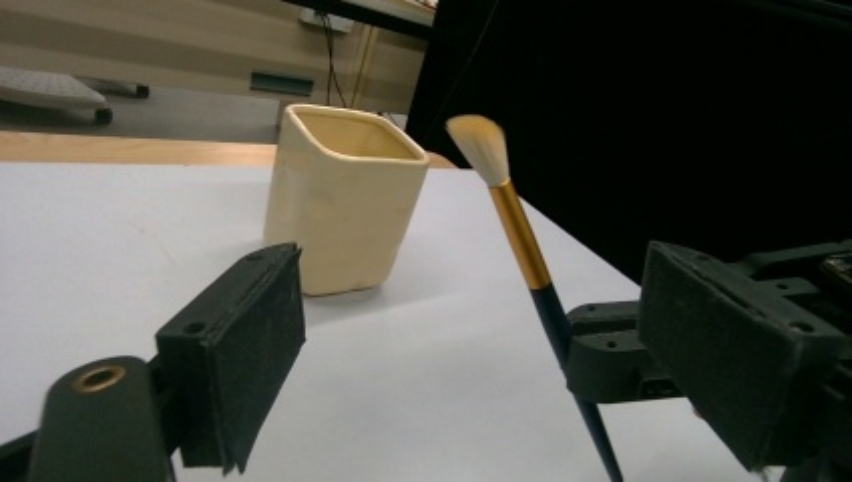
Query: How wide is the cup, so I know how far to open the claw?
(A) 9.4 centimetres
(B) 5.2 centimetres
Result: A
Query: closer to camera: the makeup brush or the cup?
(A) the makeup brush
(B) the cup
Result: A
